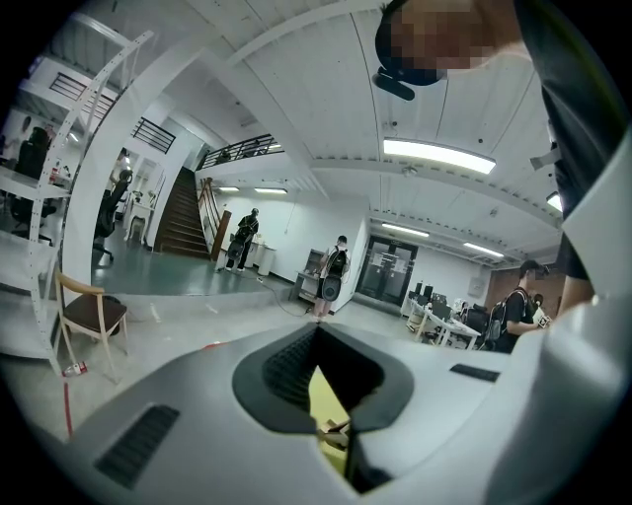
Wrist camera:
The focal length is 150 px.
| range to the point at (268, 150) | 3.25 m |
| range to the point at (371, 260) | 5.31 m |
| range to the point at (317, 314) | 2.85 m |
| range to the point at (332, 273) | 2.65 m |
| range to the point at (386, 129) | 1.38 m |
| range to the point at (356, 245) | 3.46 m |
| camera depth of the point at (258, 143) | 3.47 m |
